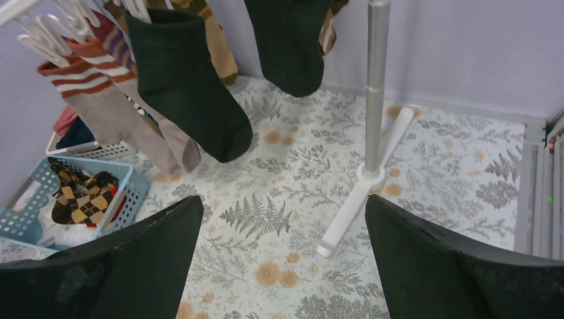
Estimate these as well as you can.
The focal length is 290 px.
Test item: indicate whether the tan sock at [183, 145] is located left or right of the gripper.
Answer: left
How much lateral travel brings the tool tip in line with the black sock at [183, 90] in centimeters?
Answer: 12.1 left
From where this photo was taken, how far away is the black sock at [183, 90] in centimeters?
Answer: 34.5
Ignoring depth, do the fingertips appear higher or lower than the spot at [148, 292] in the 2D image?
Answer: higher
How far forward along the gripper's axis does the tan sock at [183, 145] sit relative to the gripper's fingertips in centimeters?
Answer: 23.3
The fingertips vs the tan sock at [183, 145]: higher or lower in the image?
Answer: lower
